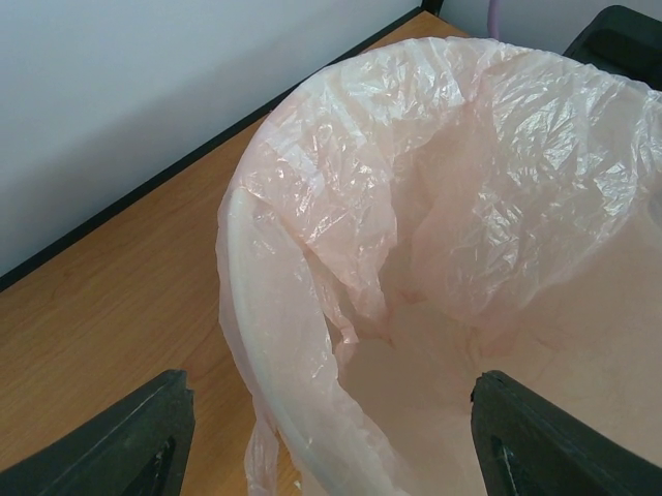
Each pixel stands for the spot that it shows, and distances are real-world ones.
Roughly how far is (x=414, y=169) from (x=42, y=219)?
0.402m

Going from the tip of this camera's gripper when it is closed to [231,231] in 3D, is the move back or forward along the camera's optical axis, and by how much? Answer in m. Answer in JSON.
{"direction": "forward", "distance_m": 0.039}

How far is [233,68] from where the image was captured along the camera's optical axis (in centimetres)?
49.2

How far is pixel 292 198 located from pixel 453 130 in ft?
0.325

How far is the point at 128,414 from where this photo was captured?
0.072 metres

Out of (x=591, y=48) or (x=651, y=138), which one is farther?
(x=591, y=48)

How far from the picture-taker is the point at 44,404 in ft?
1.174

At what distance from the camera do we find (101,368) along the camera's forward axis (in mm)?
377

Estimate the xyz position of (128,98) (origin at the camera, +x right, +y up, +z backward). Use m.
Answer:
(-0.202, 0.153, -0.407)

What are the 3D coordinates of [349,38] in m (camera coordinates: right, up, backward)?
(0.034, 0.335, -0.639)

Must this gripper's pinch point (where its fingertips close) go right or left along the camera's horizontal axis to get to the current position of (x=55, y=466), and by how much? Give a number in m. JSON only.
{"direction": "left", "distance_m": 0.040}

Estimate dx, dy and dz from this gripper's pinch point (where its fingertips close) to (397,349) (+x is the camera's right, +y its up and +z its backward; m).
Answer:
(0.062, -0.057, -0.273)

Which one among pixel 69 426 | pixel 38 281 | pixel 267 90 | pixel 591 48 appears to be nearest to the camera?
pixel 591 48

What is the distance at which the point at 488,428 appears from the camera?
0.092m

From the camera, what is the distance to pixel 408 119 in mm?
197

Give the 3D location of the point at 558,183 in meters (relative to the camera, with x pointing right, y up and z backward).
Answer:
(0.117, 0.034, -0.204)

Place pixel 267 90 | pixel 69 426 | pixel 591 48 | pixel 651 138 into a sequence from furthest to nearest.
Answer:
pixel 267 90 > pixel 69 426 > pixel 591 48 > pixel 651 138

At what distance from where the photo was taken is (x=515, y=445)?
81mm

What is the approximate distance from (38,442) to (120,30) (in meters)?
0.367

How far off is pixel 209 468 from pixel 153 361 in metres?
0.111

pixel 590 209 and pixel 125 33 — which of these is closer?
pixel 590 209

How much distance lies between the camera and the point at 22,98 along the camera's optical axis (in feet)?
1.084

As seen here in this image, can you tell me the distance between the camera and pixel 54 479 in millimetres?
54

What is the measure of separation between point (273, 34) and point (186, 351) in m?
0.394

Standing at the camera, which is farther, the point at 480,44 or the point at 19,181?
the point at 19,181

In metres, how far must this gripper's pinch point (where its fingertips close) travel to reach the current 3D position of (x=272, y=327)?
0.039

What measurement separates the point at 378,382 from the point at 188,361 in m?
0.181
